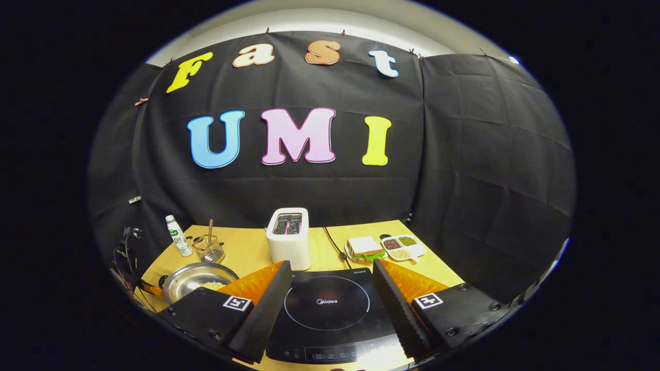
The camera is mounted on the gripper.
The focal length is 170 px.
Looking through the camera, the sandwich plate at (365, 249) is about 544 millimeters away.
Looking through the camera, the cooktop at (327, 303) is about 315 millimeters away.
Looking through the camera, the white toaster at (289, 237) is about 451 millimeters away.
Looking through the camera, the divided snack dish at (405, 246) is about 573 millimeters away.
Looking through the camera, the point at (266, 86) is about 659 millimeters away.
Looking through the camera, the point at (197, 192) is about 720 millimeters away.
